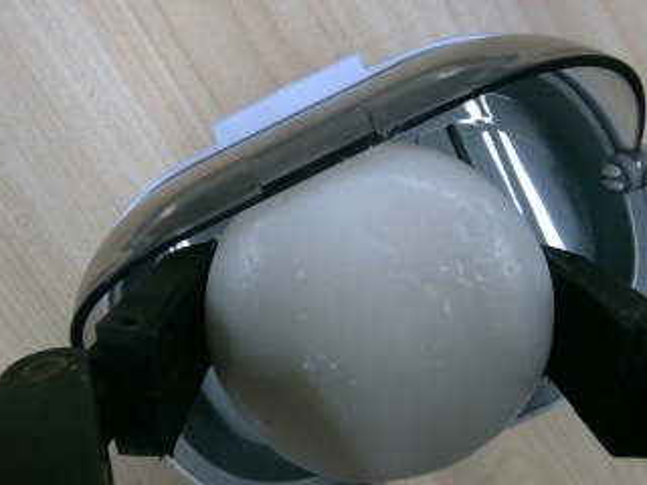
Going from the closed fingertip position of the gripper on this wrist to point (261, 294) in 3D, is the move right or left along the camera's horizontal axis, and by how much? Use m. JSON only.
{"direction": "left", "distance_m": 0.021}

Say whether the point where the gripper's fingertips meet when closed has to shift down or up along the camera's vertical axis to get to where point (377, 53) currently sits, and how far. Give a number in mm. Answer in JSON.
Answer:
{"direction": "up", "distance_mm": 64}

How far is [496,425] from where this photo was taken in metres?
0.077

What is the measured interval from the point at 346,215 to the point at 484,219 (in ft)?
0.075

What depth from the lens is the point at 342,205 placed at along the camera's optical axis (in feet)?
0.237

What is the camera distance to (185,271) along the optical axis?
0.269 ft

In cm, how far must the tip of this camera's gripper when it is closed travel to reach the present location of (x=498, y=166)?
4.4

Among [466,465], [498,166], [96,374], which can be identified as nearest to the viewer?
[96,374]

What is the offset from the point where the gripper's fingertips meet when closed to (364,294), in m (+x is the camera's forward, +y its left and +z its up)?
(-0.040, 0.004, -0.002)

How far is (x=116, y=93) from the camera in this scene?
13.4 centimetres

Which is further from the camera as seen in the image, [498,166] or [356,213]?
[498,166]

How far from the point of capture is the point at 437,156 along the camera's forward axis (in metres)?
0.077

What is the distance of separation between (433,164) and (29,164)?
0.127 meters

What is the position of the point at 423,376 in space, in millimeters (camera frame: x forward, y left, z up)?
(74, -17, -23)

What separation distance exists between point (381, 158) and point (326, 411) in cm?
4.4

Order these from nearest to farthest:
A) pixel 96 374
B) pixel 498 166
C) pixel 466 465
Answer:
pixel 96 374
pixel 498 166
pixel 466 465

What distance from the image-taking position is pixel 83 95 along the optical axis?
0.439ft

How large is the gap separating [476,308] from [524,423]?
0.352 ft

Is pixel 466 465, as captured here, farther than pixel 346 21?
Yes

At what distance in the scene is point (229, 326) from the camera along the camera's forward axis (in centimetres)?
7.7

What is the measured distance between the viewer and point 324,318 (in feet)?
0.240

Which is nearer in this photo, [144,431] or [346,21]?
[144,431]

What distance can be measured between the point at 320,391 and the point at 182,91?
102mm

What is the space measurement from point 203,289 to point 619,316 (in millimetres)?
72

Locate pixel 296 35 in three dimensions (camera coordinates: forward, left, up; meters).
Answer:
(0.131, 0.008, 0.062)

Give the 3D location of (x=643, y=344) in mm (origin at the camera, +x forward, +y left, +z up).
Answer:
(65, -48, -15)

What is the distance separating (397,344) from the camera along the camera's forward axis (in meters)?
0.073
